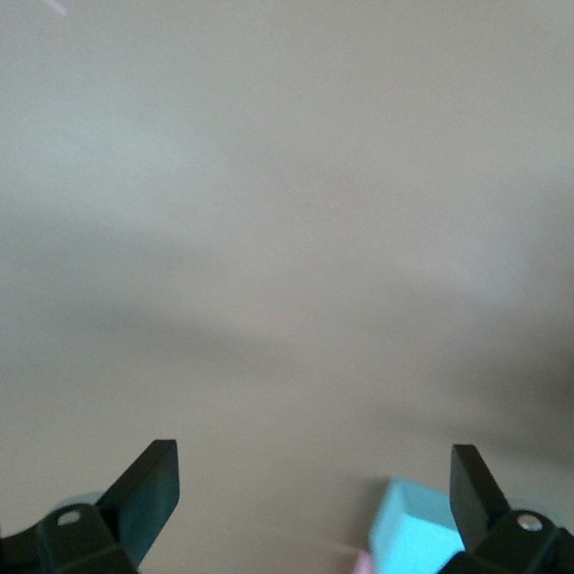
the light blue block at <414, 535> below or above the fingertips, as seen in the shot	Below.
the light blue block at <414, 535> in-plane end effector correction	60 mm to the right and 124 mm down.
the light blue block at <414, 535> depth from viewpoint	327 mm.
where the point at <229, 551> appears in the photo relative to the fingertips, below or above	Below.
